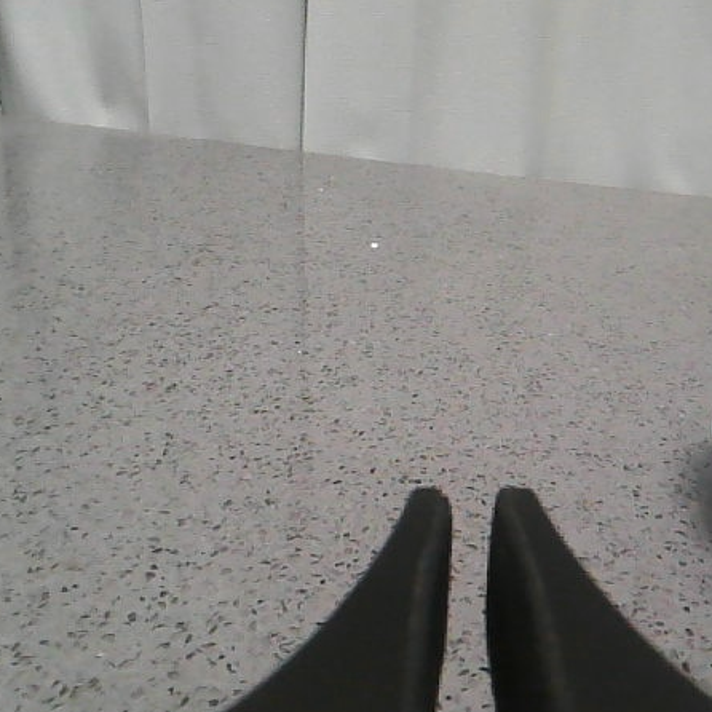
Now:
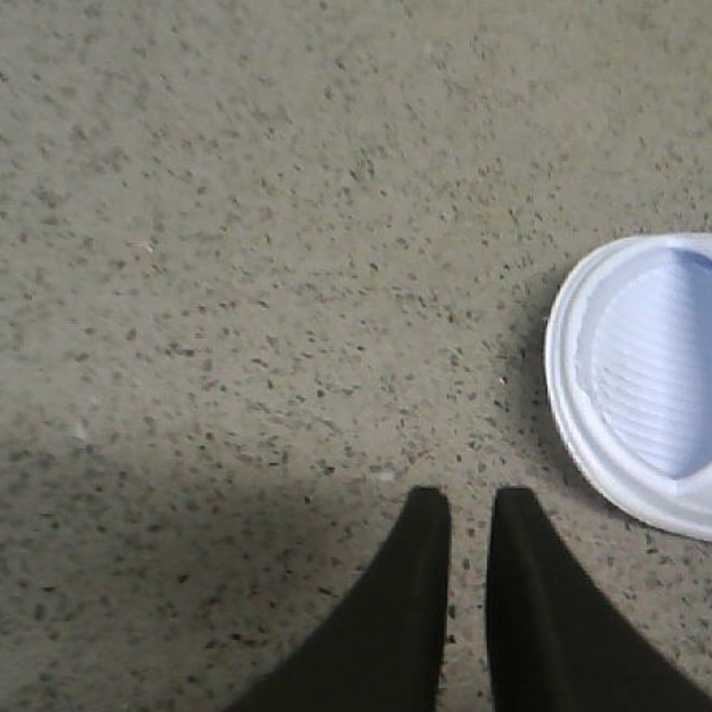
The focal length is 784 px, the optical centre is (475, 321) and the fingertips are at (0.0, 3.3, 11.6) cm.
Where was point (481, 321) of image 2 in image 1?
[652, 470]
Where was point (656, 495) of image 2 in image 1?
out of view
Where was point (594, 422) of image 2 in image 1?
out of view
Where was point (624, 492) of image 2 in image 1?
out of view
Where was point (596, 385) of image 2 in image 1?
out of view
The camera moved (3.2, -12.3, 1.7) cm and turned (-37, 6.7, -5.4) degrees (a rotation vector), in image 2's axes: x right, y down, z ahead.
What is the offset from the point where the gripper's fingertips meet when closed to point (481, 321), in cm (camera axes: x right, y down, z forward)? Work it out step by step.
Match in image 1: (652, 470)
Lens distortion: small
Corrected for the turn = (652, 470) rotated by (37, -6.7, 5.4) degrees = (576, -49)
Parallax in y = -49 - 321 = -370 px
Pixels from centre = -49 - 321 = -370 px
Depth = (focal length · move down - pixels from centre · move ahead) / parallax = (784 · (-12.3) - (-370) · 1.7) / (-370) = (-9643.2 - (-629)) / (-370) = -9014.2 / (-370) = 24.4 cm
Right of the camera = (x - centre x) · depth / focal length = (481 - 475) · 24.4 / 784 = 0.2 cm
Down from the camera = (y - centre y) · depth / focal length = (321 - 321) · 24.4 / 784 = 0.0 cm
From the fingertips = (right, down, depth) - fingertips = (0.2, 0.0, 24.4) - (0.0, 3.3, 11.6) = (0.2, -3.3, 12.8) cm
Between the fingers? no
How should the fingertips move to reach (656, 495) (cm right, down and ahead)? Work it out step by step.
Match in image 1: out of view, so can't triangulate
Depth by eye ≈ 20.2 cm
Right of the camera = (x - centre x) · depth / focal length = (656 - 475) · 20.2 / 784 = 4.7 cm
Down from the camera = (y - centre y) · depth / focal length = (495 - 321) · 20.2 / 784 = 4.5 cm
From the fingertips = (right, down, depth) - fingertips = (4.7, 4.5, 20.2) - (0.0, 3.3, 11.6) = (4.7, 1.2, 8.6) cm
Between the fingers? no
